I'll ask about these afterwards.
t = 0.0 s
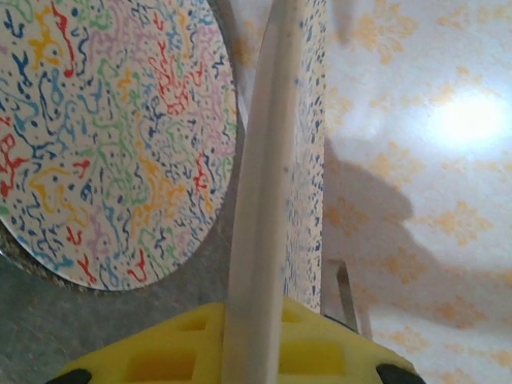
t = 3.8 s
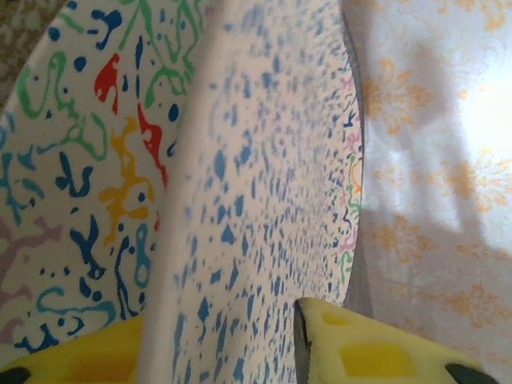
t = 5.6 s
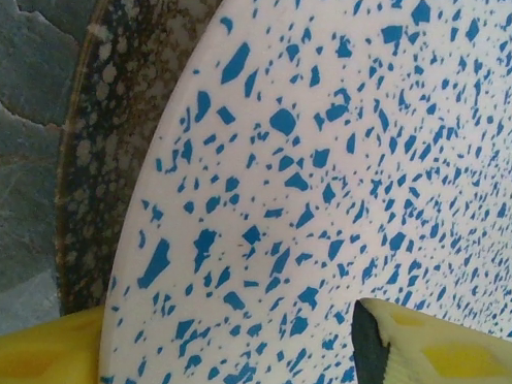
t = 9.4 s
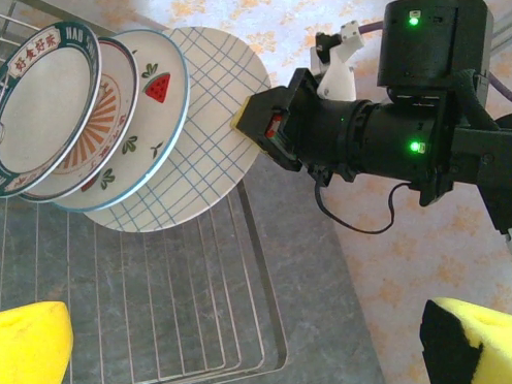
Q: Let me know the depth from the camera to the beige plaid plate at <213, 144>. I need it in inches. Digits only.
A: 16.1
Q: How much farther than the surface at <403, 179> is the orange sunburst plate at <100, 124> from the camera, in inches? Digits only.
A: 3.2
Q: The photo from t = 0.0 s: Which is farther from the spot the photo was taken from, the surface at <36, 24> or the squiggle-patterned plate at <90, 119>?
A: squiggle-patterned plate at <90, 119>
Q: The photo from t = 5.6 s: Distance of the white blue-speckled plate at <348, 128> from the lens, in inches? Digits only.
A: 4.4
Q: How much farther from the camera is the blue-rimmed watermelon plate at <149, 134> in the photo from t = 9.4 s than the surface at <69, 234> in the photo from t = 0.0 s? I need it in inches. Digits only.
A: 5.8
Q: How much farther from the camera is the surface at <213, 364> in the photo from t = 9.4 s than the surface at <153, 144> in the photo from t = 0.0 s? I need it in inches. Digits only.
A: 7.8
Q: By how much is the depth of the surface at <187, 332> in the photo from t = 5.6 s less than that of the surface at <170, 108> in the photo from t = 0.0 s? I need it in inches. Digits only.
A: 8.8
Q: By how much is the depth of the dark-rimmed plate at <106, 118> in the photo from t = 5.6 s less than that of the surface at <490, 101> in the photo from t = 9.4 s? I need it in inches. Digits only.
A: 25.7
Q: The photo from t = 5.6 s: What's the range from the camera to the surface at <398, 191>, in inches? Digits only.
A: 5.4
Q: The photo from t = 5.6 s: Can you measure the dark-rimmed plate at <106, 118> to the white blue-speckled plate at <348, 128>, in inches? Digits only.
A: 2.6
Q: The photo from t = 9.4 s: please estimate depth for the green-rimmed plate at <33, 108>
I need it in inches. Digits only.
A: 15.0
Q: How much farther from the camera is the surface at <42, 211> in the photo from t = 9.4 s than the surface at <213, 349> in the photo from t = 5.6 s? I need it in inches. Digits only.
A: 13.0
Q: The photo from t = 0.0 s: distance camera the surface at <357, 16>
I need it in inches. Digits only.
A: 13.8
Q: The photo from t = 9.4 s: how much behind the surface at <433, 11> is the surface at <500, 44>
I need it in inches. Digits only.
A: 17.9
